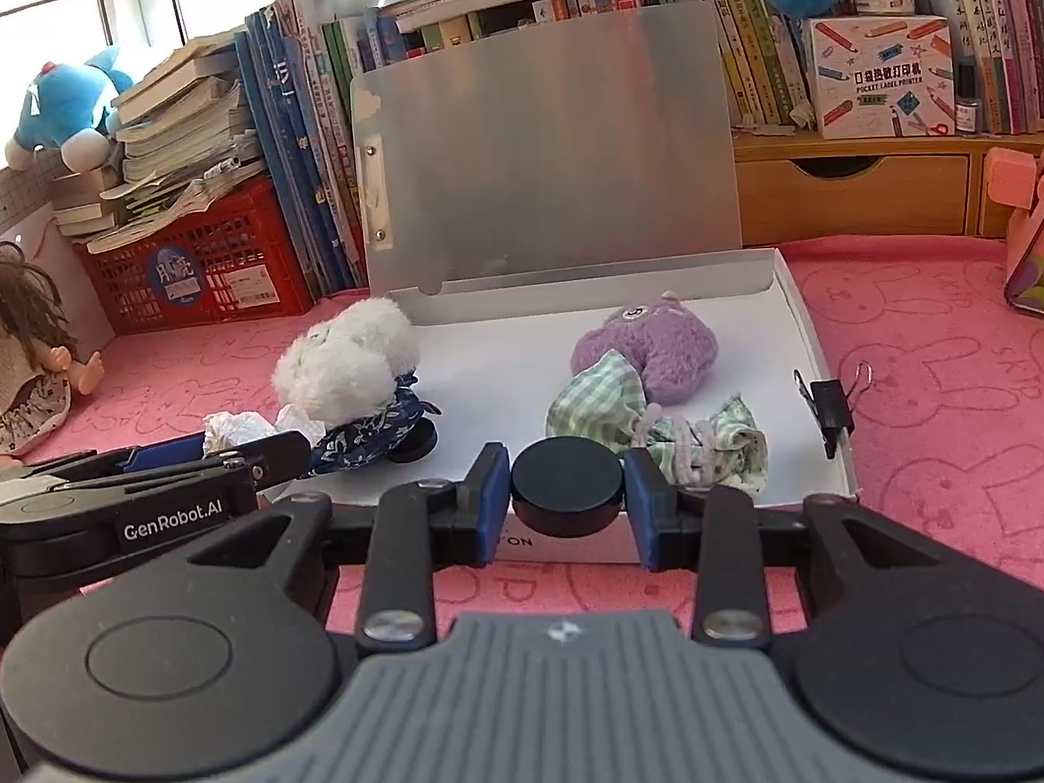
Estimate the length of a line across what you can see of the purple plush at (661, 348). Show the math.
Physical size: about 6.9 cm
Opposite edges: (599, 325), (712, 367)
Size in pixels = sqrt((712 - 599)^2 + (367 - 325)^2) = 121 px
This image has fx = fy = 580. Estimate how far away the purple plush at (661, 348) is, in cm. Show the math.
Depth = focal length * physical size / size in pixels = 580 * 6.9 / 121 = 33.1 cm
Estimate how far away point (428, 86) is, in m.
0.445
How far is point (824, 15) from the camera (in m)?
0.374
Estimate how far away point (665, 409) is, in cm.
30.6
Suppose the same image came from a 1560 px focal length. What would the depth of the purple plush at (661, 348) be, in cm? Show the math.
Depth = focal length * physical size / size in pixels = 1560 * 6.9 / 121 = 89.0 cm
